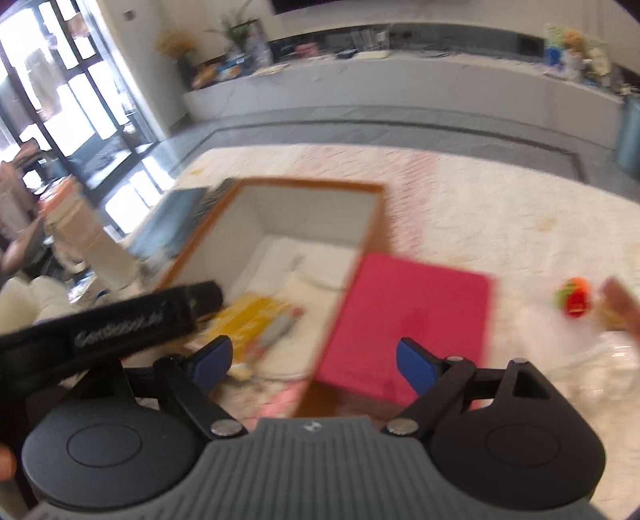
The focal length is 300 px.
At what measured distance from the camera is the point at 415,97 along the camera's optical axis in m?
1.336

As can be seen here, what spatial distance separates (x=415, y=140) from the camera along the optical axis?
1194 mm

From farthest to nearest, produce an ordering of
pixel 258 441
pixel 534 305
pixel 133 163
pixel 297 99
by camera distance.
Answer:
pixel 133 163 → pixel 297 99 → pixel 534 305 → pixel 258 441

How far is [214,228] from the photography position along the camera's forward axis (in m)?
0.356

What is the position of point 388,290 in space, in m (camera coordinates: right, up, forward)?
(0.056, -0.016, 0.231)

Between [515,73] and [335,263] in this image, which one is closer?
[335,263]

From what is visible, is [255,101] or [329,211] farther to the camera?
[255,101]

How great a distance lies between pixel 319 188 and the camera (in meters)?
0.341

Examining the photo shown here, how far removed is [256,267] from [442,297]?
27.9cm

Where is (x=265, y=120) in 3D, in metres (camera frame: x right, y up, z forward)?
(-0.325, 0.946, 1.716)

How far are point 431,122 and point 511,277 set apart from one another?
1.235 m

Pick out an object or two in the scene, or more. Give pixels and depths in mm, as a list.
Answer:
- red lid (404, 316): 215 mm
- cream cloth (315, 276): 389 mm
- yellow packet (247, 320): 307 mm

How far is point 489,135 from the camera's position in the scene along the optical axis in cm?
110.9

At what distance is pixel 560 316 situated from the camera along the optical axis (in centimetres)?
26.5

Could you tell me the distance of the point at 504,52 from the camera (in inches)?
40.82

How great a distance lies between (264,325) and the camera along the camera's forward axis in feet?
1.005

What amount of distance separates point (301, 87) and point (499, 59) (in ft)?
3.830

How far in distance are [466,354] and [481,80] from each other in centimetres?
149.2
